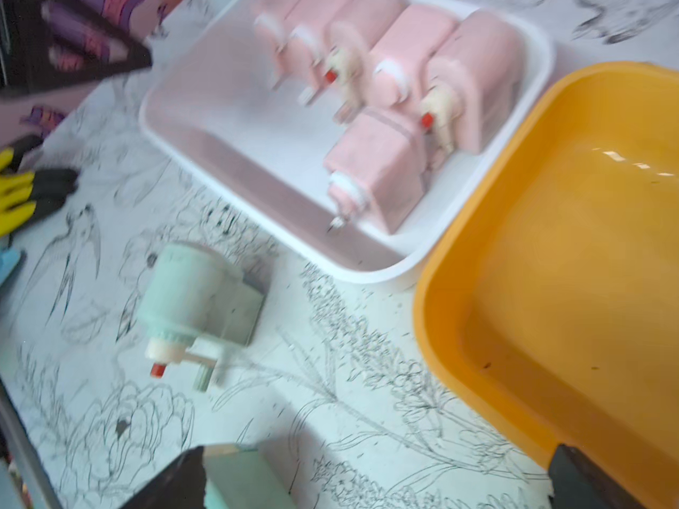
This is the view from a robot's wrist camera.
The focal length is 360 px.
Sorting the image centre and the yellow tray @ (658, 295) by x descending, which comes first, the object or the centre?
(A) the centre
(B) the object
B
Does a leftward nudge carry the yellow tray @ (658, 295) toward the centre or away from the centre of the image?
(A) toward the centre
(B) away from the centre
A
